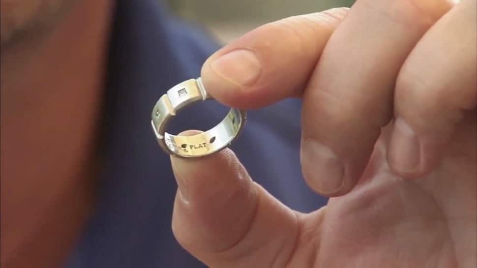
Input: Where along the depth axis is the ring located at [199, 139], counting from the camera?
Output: Around 21.4 cm.
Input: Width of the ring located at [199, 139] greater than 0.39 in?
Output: Yes
